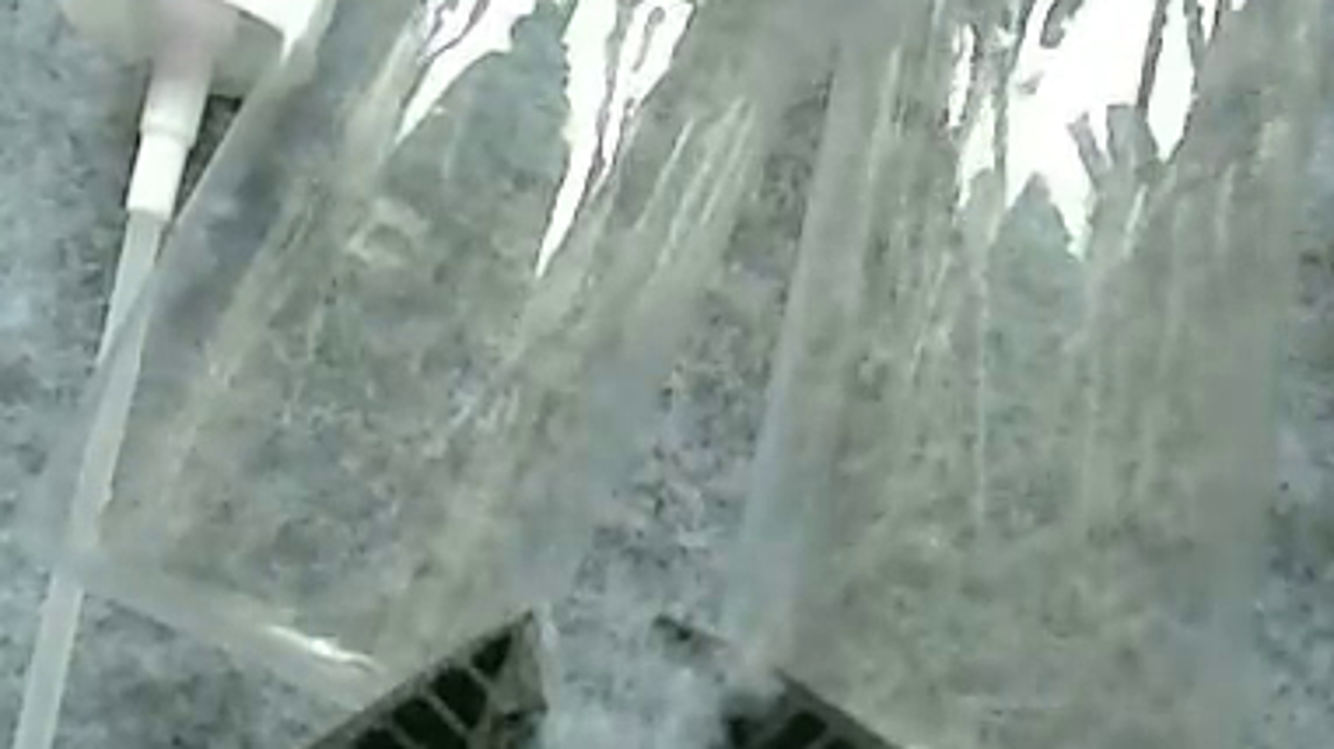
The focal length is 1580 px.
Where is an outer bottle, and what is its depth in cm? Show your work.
Location: (439, 257)
Opposite edges: (332, 27), (728, 221)
Span in pixels = sqrt((728 - 332)**2 + (221 - 27)**2) = 441 px
Physical span ~ 4.4 cm
Depth = focal length * physical span / span in pixels = 1580 * 4.4 / 441 = 15.8 cm
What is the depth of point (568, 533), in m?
0.151
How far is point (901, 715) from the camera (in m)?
0.147
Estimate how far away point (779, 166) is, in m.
0.159
